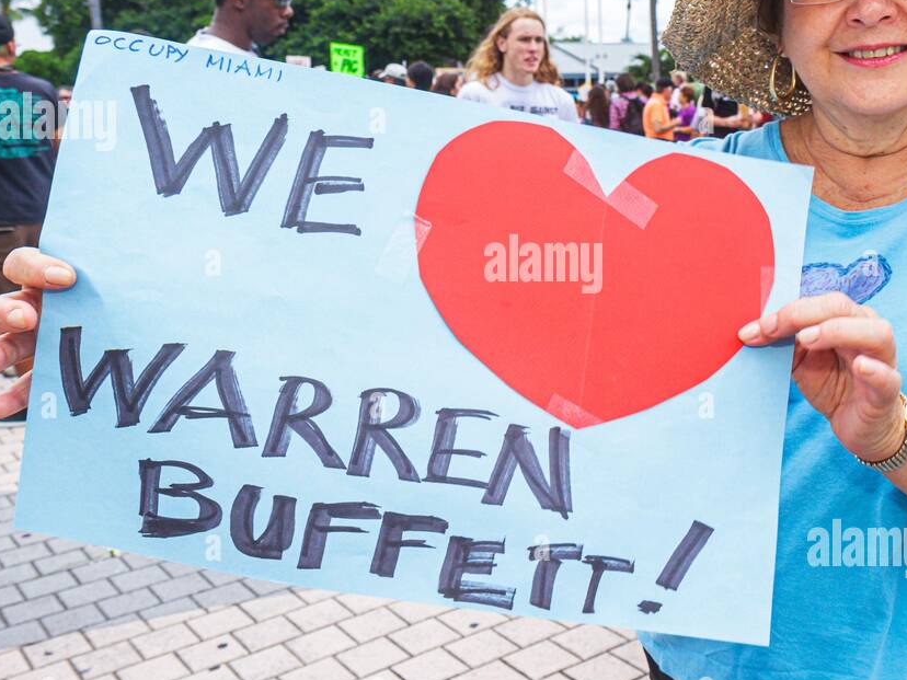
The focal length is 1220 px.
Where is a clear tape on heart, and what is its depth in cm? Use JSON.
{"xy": [619, 194], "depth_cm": 85.3}
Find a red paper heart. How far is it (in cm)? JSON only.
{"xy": [643, 268], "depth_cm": 83.8}
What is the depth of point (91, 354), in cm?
84.8
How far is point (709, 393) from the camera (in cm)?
82.6
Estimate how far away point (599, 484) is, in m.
0.835
